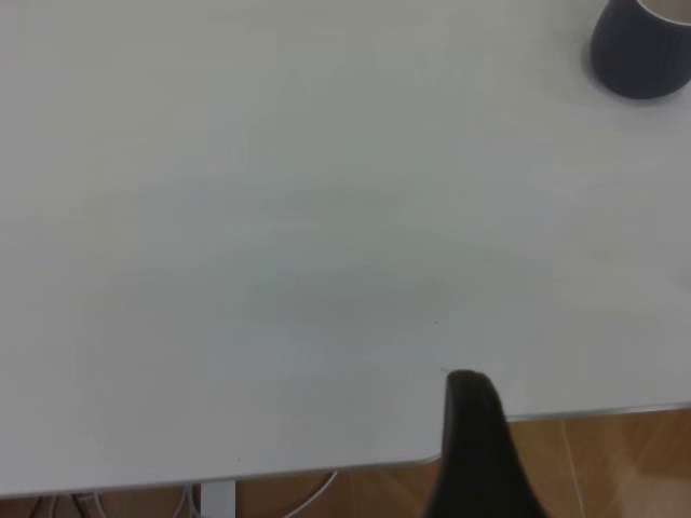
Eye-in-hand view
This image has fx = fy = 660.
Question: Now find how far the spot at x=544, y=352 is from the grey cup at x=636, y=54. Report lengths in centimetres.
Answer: 21.8 cm.

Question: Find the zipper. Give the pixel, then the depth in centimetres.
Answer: Zipper not visible.

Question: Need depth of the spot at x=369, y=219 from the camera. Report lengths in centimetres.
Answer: 47.3 cm.

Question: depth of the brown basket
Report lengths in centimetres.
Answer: Not visible.

